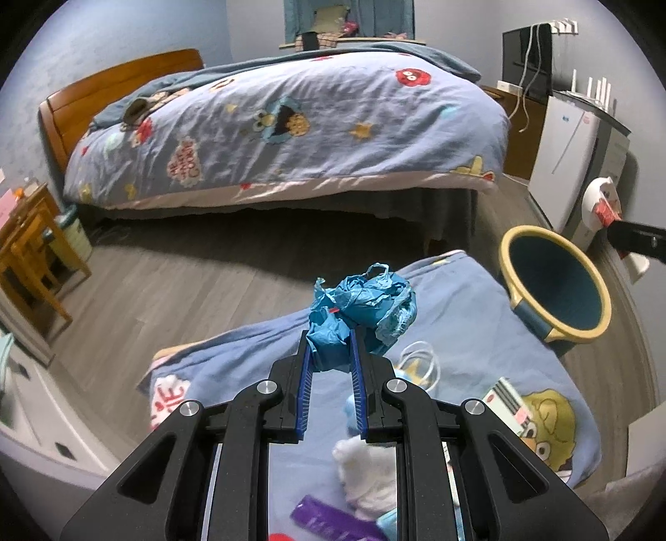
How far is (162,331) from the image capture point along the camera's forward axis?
0.591 m

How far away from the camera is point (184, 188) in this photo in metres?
0.658

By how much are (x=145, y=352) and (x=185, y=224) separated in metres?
0.582

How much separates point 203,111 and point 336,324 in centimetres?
74.0

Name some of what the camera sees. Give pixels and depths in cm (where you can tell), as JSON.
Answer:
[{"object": "bed", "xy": [291, 124], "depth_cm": 51.2}, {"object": "purple wrapper", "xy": [333, 520]}, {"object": "blue cartoon-print cloth", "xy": [479, 316], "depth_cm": 30.5}, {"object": "white tissue", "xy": [366, 470], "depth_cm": 17.1}]

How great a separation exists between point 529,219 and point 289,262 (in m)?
1.023

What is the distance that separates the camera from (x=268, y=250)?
783 millimetres

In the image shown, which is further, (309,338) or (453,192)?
(453,192)

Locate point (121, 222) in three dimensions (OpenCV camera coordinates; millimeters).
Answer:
(-1173, -289, 1040)

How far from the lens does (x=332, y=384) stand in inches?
10.45

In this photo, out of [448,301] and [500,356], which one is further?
[448,301]

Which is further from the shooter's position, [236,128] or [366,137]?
[236,128]

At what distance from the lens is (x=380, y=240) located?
2.579 feet

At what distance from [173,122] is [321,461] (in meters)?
0.893

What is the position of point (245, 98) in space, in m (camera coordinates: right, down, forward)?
(-0.222, -0.447, 0.511)

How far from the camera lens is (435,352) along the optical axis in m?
0.281

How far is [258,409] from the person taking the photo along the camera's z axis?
0.063 meters

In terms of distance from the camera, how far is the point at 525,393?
221 millimetres
